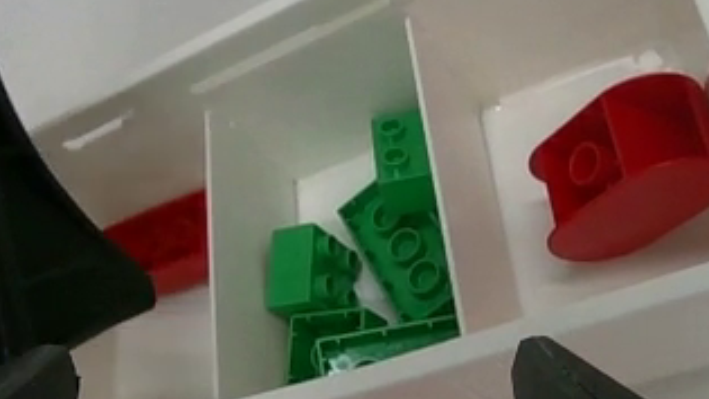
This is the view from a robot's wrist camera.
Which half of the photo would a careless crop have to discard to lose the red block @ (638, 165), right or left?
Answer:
right
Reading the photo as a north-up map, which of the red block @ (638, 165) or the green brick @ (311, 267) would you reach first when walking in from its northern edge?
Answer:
the red block
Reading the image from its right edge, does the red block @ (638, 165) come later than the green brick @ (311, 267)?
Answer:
no
